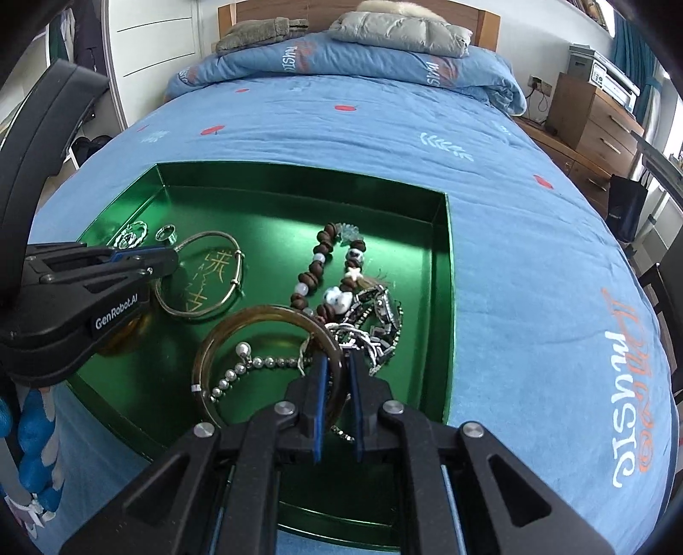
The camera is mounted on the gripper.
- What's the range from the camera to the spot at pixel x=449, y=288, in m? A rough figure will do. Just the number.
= 0.13
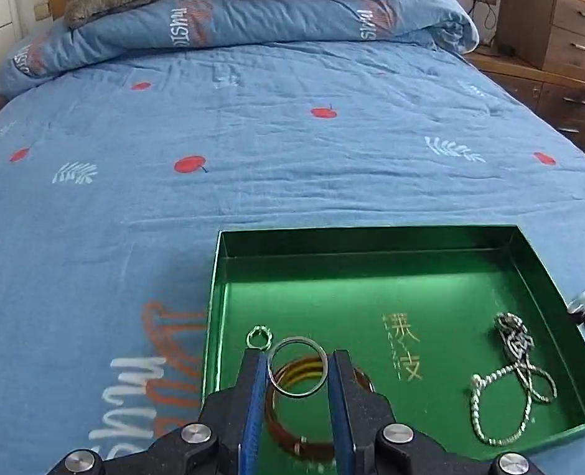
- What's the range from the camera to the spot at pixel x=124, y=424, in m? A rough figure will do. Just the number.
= 0.23
